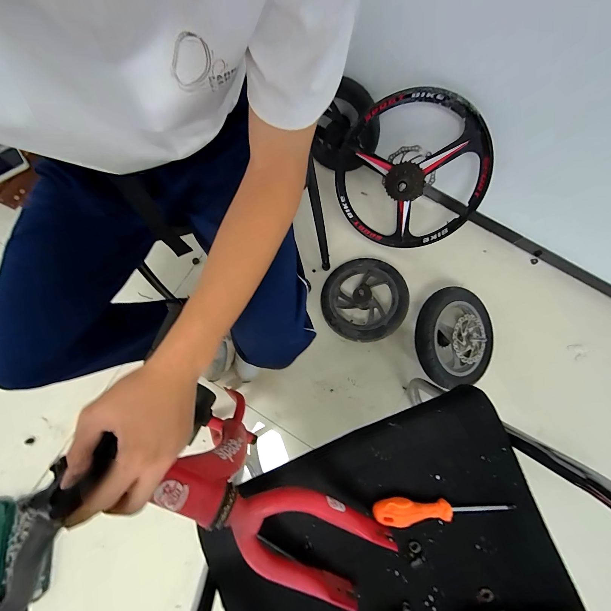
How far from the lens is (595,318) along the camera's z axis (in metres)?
0.972

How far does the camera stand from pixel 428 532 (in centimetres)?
39.2

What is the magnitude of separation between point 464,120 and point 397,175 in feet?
0.648

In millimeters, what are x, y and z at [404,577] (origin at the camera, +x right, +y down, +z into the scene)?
(137, 378, 383)

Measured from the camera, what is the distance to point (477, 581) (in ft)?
1.250

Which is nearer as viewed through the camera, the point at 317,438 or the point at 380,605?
the point at 380,605

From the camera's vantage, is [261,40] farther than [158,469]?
No

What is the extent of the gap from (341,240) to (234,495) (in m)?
0.831

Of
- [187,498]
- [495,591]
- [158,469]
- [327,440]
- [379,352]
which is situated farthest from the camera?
[379,352]

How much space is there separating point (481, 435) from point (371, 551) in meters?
0.227

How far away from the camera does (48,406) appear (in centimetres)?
85.3

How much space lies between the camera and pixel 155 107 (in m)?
0.256

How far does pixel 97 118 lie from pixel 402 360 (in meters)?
0.905

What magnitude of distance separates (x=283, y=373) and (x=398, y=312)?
1.321 ft

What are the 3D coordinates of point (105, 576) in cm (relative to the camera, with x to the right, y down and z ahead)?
(-56.8, 76.8, 78.2)

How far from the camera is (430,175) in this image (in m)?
0.824

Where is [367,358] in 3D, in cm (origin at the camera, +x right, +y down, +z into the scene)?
(20.1, 16.9, 88.7)

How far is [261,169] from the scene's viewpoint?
0.916ft

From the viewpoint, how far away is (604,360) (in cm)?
100.5

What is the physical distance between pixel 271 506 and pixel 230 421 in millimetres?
335

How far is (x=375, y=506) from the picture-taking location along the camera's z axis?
0.378 meters

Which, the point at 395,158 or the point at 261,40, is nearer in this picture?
the point at 261,40

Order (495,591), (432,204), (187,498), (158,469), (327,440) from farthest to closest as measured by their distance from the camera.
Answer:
(432,204) → (327,440) → (495,591) → (187,498) → (158,469)
